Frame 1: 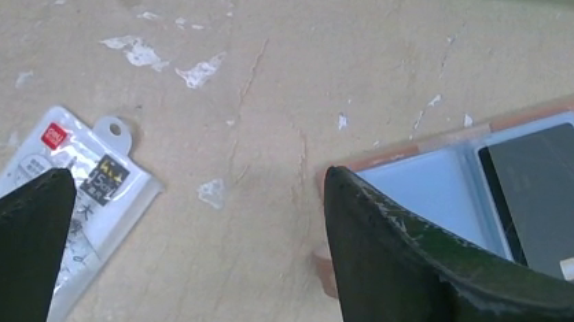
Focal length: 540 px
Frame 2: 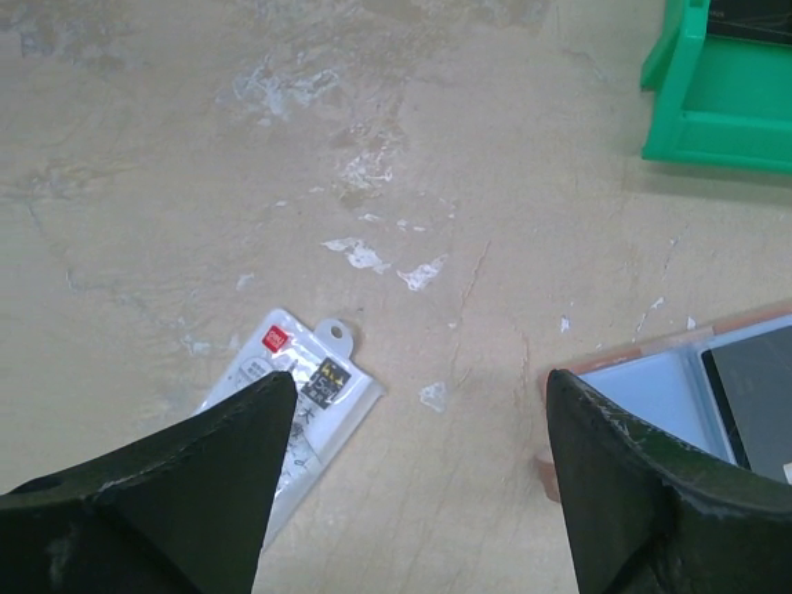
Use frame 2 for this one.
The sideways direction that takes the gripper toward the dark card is right.
